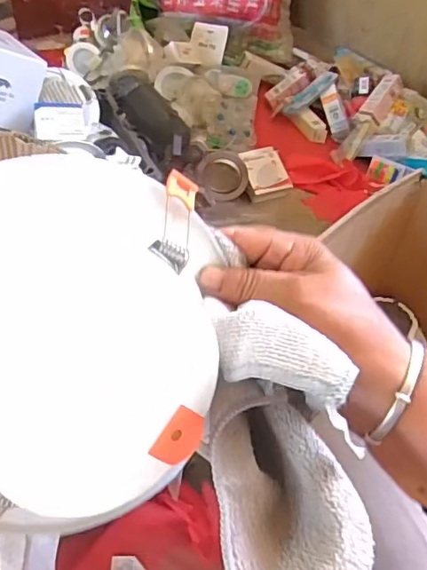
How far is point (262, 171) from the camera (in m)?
1.398
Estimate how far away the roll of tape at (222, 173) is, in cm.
135.8
